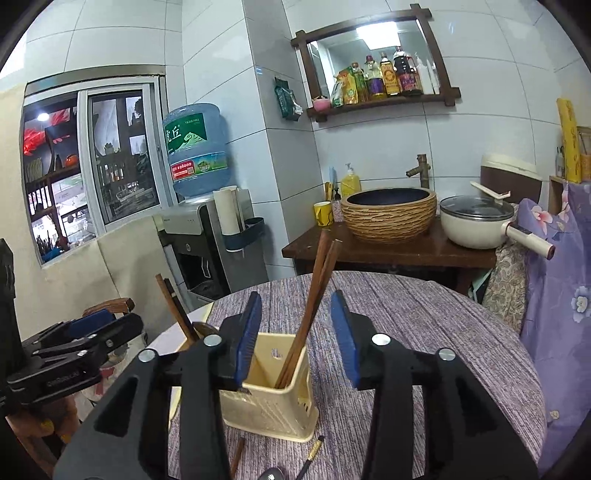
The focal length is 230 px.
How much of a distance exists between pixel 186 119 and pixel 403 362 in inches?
36.81

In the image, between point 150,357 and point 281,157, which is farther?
point 281,157

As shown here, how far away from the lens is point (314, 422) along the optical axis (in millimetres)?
225

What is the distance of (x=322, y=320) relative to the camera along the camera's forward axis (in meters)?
0.447

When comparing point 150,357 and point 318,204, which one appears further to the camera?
point 318,204

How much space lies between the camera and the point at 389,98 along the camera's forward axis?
778 mm

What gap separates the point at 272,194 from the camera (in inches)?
35.50

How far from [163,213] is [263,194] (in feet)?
1.522

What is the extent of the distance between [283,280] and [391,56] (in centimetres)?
106.1

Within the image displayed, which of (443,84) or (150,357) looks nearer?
(150,357)

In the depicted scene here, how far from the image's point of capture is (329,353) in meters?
0.358

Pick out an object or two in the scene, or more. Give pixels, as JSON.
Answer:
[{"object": "purple floral cover", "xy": [554, 277]}]

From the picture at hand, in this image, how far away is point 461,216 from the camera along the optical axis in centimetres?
52.6

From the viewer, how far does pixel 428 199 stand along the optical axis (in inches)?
25.76

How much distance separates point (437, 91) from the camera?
0.667m

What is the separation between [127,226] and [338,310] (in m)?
1.013

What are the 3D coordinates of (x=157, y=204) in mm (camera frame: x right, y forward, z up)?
(-673, 956, 169)

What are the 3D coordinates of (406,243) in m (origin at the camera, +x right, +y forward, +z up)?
(0.374, 0.705, -0.015)
